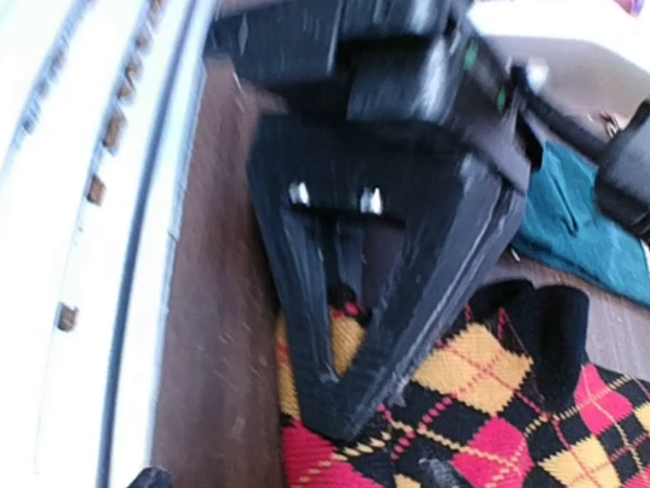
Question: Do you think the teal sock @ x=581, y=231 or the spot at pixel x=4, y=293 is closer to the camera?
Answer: the spot at pixel x=4, y=293

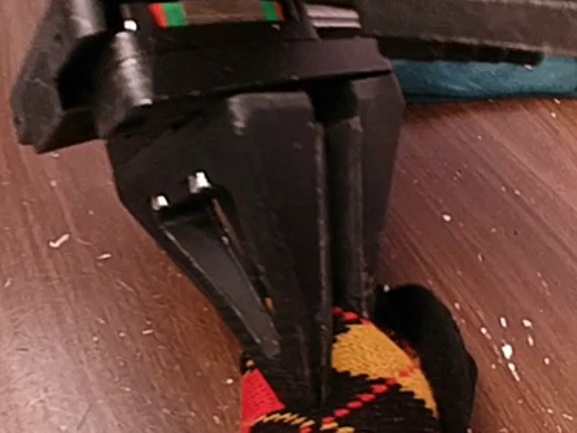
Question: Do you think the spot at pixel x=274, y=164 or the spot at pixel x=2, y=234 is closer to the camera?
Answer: the spot at pixel x=274, y=164

